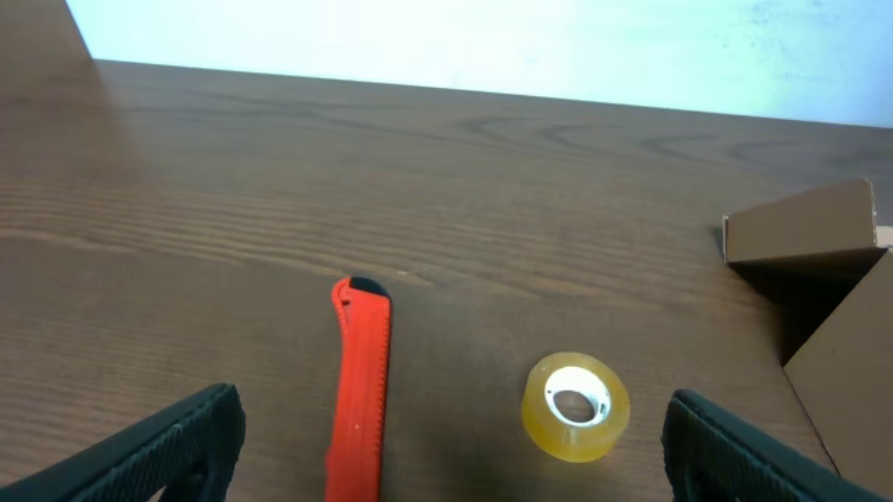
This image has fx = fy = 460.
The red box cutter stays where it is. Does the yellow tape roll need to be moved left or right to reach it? left
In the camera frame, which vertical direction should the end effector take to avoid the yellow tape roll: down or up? up
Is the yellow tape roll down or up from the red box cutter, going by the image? down
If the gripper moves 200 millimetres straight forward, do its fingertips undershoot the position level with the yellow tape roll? nope
